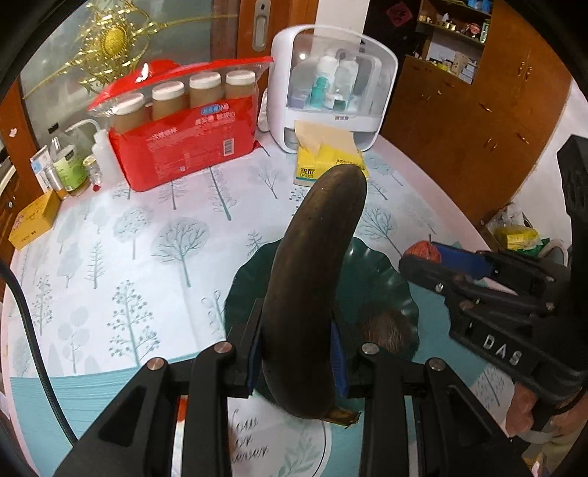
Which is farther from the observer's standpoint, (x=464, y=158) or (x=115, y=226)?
(x=464, y=158)

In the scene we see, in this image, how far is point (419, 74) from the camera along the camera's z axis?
1244mm

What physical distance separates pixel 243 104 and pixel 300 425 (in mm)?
489

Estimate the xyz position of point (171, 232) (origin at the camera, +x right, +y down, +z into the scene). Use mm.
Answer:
(-192, -26, 321)

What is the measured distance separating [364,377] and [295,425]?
0.647 ft

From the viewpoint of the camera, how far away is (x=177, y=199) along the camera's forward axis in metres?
0.363

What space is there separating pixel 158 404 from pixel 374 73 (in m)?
0.554

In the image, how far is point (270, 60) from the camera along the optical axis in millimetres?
312

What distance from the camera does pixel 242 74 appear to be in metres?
0.308

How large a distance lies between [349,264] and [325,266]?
0.229m

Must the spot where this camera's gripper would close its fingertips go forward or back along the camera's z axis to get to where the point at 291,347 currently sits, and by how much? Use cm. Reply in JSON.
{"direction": "back", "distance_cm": 4.2}

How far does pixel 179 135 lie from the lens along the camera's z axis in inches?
12.44

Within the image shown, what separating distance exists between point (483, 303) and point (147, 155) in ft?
1.477

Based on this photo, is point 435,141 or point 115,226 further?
point 435,141

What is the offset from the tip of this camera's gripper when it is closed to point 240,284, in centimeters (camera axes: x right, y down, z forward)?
(-6.2, 0.9, 13.2)

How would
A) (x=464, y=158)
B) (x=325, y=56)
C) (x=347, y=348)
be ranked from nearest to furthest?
(x=347, y=348), (x=325, y=56), (x=464, y=158)

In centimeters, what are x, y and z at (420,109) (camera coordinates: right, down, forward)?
(109.0, -118.8, 142.9)

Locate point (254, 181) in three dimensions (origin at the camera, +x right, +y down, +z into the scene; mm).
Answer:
(-71, -125, 406)

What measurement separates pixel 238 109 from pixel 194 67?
0.119 m

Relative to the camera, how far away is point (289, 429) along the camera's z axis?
0.190 metres

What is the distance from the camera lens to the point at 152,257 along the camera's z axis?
0.957ft

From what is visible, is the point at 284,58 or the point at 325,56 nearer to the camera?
the point at 284,58

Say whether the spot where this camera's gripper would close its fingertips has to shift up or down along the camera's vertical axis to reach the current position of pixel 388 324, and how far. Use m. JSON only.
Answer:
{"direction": "down", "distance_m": 0.045}

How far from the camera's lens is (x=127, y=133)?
0.250 meters

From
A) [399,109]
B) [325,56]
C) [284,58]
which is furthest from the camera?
[399,109]

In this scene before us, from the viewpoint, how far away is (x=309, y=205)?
0.324 feet

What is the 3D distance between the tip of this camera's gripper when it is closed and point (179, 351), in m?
0.187
